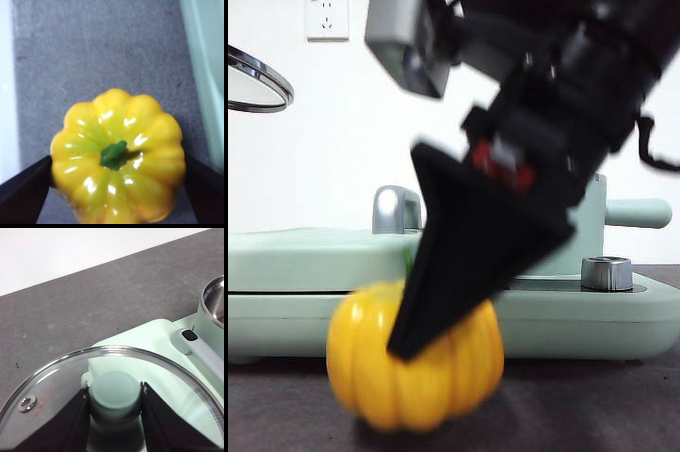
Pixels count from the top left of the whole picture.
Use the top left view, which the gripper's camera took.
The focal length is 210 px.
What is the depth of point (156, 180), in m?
0.106
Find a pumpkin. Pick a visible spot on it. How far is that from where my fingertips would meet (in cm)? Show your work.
Where the fingertips would meet: at (117, 161), depth ≈ 12.3 cm
Pumpkin: at (150, 135), depth ≈ 11.1 cm
Ahead = object depth − fingertip depth = 11.1 − 12.3 = -1.2 cm
Right of the fingertips ≈ 1.7 cm
Down from the fingertips ≈ -1.7 cm
Total distance = √(ahead² + right² + down²) = √((-1.2)² + 1.7² + (-1.7)²) = 2.7 cm
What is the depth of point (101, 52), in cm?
18.8
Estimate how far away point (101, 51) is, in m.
0.189
